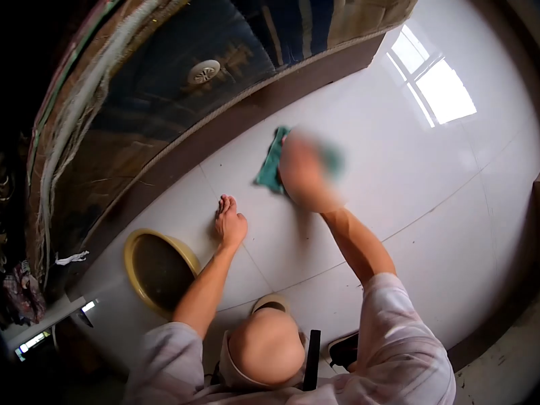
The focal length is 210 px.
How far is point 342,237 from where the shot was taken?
1.307 feet

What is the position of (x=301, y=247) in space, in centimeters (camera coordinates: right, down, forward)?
(8.7, 12.5, 56.1)

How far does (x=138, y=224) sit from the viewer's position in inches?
26.31

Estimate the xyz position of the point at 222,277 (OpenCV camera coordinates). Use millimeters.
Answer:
(-105, 164, 423)

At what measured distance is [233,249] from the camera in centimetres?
47.1

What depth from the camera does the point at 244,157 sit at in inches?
22.03

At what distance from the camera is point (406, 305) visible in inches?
9.28

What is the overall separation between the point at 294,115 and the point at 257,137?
12.2 centimetres

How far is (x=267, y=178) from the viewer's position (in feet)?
1.776

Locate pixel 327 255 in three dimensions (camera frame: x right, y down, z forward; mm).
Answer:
(162, 150, 559)

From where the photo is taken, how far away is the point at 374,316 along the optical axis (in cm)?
25.7

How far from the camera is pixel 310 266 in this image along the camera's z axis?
22.26 inches

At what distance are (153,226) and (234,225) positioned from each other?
0.361 meters

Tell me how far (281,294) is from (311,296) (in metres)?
0.090

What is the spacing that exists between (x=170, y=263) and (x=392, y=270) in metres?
0.620

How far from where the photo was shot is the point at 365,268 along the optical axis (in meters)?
0.337
